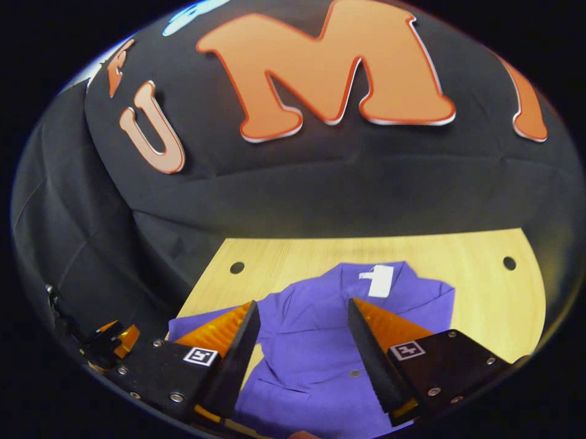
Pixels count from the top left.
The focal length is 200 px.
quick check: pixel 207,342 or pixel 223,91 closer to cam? The nearer to the camera, of pixel 207,342 and pixel 223,91, is pixel 207,342.
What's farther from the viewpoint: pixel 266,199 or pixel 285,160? In terms of distance to the camera, between pixel 266,199 and pixel 285,160 the larger belongs to pixel 266,199.
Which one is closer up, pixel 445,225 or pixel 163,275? From the camera's viewpoint, the closer of pixel 445,225 and pixel 163,275 is pixel 445,225.
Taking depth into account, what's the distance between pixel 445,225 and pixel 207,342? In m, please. Between pixel 445,225 and pixel 207,342, the distance is 0.571 metres.
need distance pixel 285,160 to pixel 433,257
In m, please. The vector from pixel 285,160 to pixel 433,257 has a length of 0.456 metres.
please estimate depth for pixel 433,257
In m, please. The depth of pixel 433,257 is 0.415 metres.
